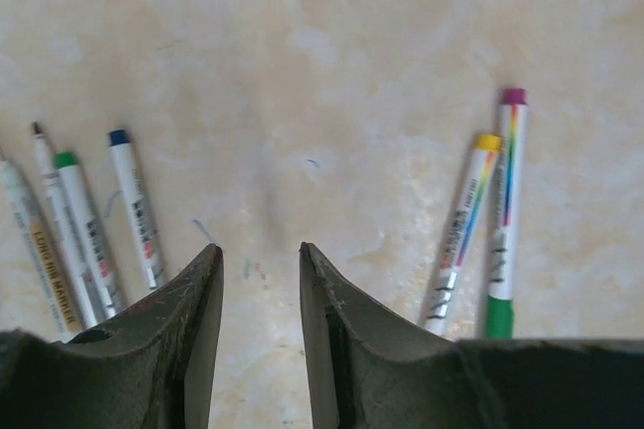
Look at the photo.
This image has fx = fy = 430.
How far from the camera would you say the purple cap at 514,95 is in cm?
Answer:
19.9
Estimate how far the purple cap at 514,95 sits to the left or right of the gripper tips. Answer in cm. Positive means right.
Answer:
11.7
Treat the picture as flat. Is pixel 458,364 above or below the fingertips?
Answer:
below
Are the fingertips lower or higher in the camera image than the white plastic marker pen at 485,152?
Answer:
lower
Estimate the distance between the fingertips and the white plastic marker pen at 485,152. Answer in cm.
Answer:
12.3
